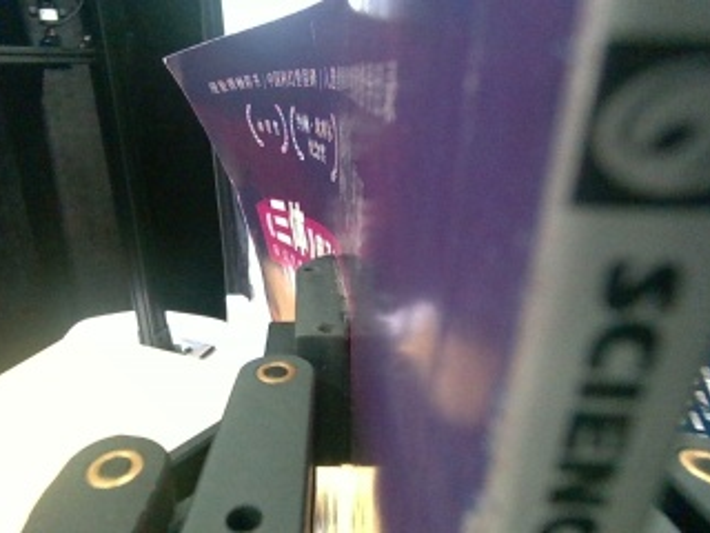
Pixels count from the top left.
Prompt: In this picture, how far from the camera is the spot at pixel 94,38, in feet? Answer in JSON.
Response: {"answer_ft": 4.2}

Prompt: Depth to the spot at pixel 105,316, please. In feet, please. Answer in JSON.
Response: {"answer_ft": 5.2}

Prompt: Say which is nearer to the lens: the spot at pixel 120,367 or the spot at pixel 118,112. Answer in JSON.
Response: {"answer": "spot at pixel 120,367"}

